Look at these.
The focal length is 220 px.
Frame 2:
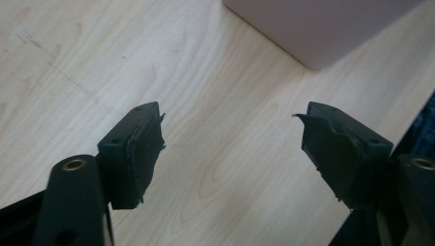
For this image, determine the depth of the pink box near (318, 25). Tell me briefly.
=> Close to 175 millimeters.
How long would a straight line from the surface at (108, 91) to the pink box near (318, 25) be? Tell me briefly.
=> About 210 millimeters, straight-line.
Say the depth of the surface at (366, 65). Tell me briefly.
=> Somewhere near 242 millimeters.
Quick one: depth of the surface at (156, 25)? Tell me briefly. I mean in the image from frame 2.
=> It's about 248 millimeters away.
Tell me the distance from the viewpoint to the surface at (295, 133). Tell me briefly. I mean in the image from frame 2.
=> 231 millimeters or so.
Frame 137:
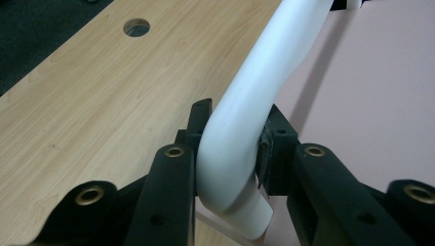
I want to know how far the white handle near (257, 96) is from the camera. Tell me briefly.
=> Around 92 millimeters.
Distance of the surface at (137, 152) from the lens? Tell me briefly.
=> About 321 millimeters from the camera.
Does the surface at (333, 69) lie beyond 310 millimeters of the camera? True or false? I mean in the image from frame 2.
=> false
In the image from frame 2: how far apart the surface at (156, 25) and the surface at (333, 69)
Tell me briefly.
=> 201 millimeters or so.
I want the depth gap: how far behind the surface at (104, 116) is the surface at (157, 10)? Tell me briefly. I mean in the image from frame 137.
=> Around 102 millimeters, I think.
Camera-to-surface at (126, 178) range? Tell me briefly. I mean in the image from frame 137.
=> Around 304 millimeters.
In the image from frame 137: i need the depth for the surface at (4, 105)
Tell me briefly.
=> 341 millimeters.
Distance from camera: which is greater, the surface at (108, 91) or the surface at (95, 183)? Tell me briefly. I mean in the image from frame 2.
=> I think the surface at (108, 91).
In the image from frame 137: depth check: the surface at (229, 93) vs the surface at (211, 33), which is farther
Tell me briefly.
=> The surface at (211, 33) lies farther out.
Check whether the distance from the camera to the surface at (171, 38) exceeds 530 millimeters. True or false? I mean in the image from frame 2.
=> false
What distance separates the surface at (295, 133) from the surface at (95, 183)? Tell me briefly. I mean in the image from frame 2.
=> Somewhere around 206 millimeters.
